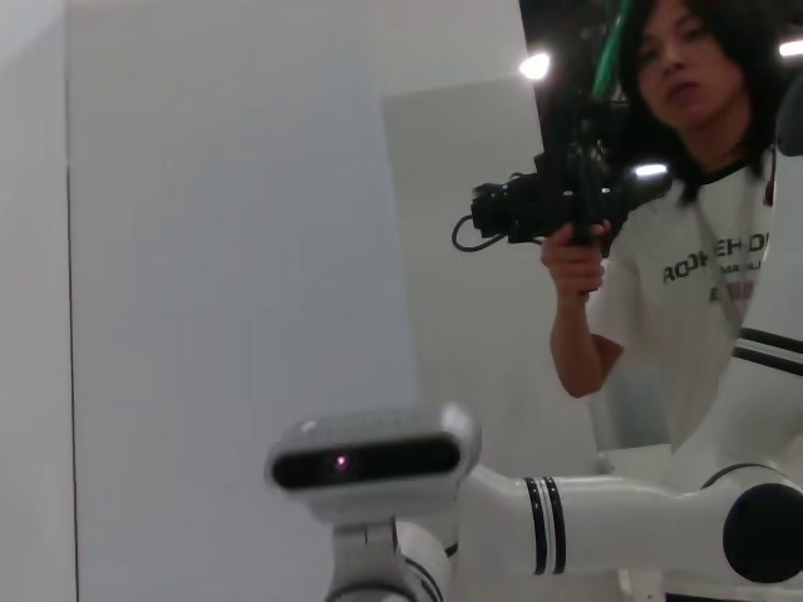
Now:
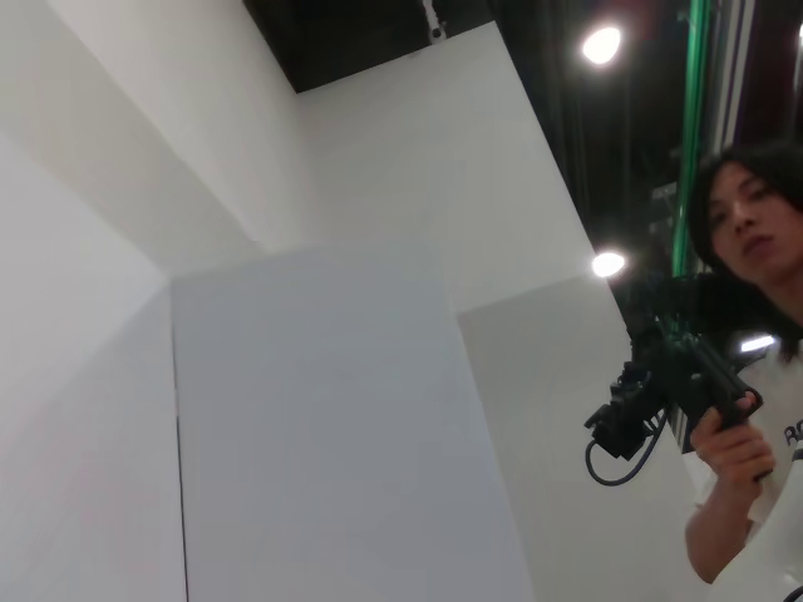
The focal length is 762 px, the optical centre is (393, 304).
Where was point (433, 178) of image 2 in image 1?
out of view
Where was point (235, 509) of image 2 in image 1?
[127, 275]
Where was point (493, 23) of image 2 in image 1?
out of view
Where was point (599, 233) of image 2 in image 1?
[534, 30]
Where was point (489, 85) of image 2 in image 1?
out of view
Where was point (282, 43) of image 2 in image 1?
out of view
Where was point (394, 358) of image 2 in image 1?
[311, 143]
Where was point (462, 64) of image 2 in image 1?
out of view
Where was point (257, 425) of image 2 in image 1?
[157, 192]
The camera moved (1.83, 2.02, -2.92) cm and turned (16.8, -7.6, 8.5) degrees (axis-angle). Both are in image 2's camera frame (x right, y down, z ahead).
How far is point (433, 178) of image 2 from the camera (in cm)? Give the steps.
In image 1: out of view, so can't triangulate
Depth by eye: about 240.5 cm
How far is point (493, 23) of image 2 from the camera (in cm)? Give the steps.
In image 1: out of view, so can't triangulate
Depth by eye: about 272.7 cm
